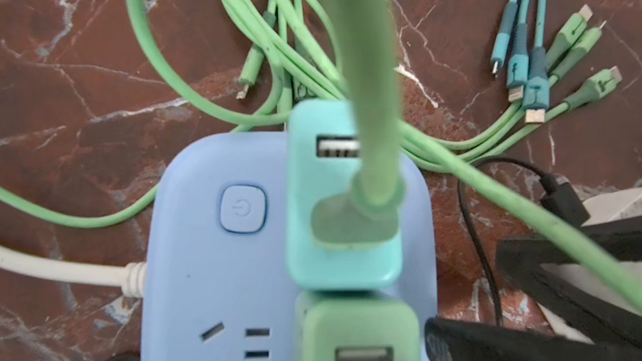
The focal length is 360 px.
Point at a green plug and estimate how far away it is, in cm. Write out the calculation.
Pixel: (574, 25)
Edges: (546, 62), (590, 9)
Size in the image = √((590 − 546)² + (62 − 9)²) = 69 px
True size ≈ 3.6 cm
Depth = focal length × true size ÷ size in the image = 360 × 3.6 ÷ 69 = 18.8 cm
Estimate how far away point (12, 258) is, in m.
0.131
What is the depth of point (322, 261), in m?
0.075
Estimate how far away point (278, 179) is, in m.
0.124
